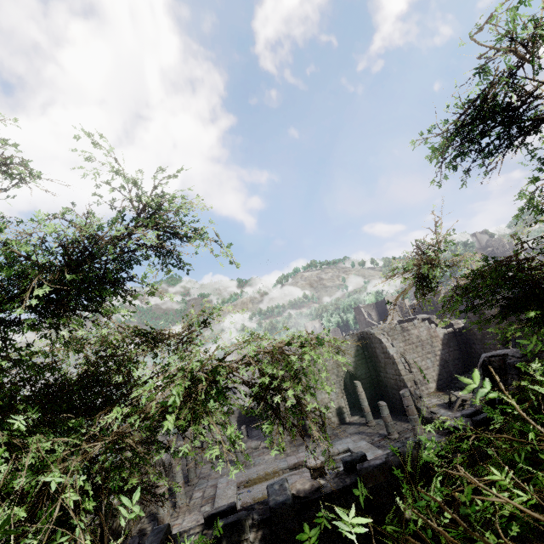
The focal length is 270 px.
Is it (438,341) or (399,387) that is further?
(438,341)

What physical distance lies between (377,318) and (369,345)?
28900 millimetres

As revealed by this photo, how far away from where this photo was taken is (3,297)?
2.84 metres

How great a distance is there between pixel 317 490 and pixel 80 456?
4.75 m

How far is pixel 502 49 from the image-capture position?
256cm

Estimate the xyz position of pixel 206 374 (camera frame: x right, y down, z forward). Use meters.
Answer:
(-0.87, 1.35, 3.58)

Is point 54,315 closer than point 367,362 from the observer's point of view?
Yes

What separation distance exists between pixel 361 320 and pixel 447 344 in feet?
72.2

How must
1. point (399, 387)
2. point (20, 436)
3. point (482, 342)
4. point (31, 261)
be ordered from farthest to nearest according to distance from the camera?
1. point (482, 342)
2. point (399, 387)
3. point (20, 436)
4. point (31, 261)

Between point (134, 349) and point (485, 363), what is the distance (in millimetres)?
9119

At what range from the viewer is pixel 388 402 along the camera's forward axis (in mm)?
23641

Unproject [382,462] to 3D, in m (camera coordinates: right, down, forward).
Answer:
(2.31, 3.97, 5.66)

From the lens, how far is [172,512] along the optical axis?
16000 millimetres

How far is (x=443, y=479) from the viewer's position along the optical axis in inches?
227

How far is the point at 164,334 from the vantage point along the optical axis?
6.56 m

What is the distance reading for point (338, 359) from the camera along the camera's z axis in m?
2.77

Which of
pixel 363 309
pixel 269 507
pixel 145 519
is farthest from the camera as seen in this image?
pixel 363 309

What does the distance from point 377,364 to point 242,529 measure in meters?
21.8

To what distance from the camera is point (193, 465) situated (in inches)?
770

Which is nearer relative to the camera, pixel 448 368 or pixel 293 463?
pixel 293 463

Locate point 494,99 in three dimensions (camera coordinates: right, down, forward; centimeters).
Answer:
(255, -198, 312)

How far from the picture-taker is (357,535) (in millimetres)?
5602

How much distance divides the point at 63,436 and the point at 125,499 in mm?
3478
